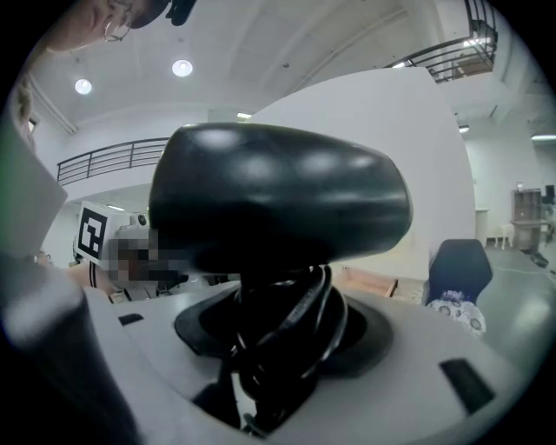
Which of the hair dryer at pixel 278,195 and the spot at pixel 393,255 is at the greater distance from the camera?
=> The spot at pixel 393,255
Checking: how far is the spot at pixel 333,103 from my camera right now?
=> Around 0.936 meters
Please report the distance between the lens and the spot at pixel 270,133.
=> Around 0.064 meters
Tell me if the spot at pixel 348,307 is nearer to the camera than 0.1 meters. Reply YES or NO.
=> YES
